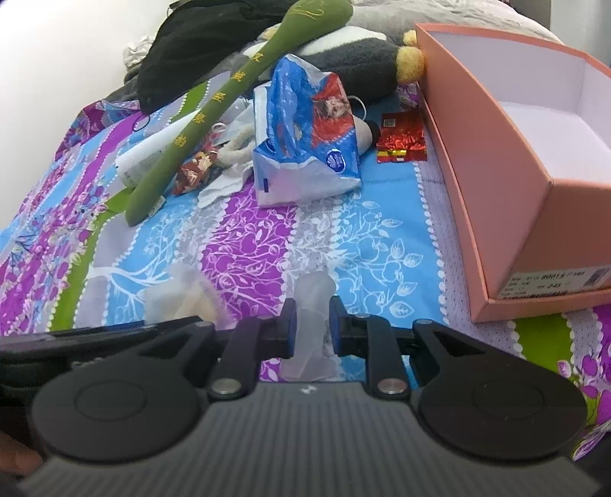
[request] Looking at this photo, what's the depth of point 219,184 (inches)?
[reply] Approximately 12.2 in.
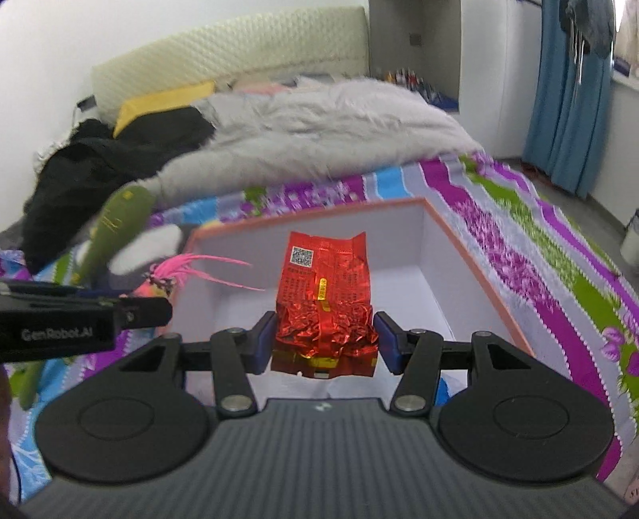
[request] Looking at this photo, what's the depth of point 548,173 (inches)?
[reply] Approximately 67.3 in.
